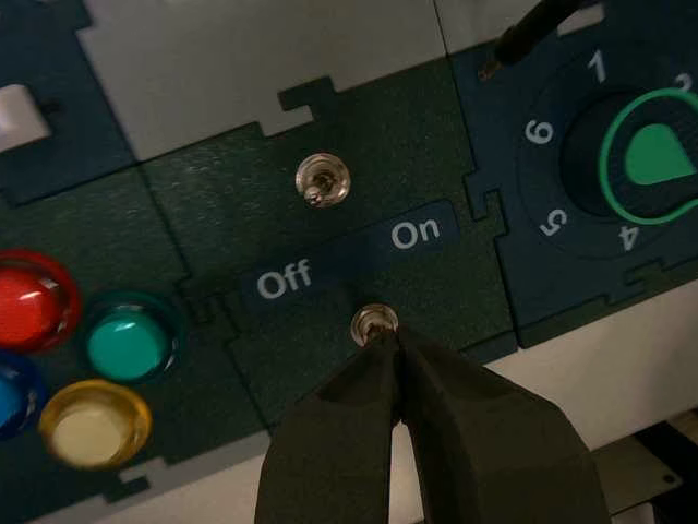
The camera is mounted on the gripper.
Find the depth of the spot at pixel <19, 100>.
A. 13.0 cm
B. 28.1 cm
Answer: A. 13.0 cm
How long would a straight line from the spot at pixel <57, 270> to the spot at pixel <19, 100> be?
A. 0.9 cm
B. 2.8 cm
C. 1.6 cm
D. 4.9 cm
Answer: D. 4.9 cm
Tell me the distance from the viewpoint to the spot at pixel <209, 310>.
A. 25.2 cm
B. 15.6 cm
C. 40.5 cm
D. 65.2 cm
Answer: B. 15.6 cm
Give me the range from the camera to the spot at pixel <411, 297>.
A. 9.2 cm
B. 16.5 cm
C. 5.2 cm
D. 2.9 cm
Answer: B. 16.5 cm
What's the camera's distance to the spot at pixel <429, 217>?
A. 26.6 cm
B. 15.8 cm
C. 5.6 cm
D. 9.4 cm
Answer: B. 15.8 cm
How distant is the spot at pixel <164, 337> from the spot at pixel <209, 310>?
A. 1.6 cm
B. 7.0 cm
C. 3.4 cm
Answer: A. 1.6 cm
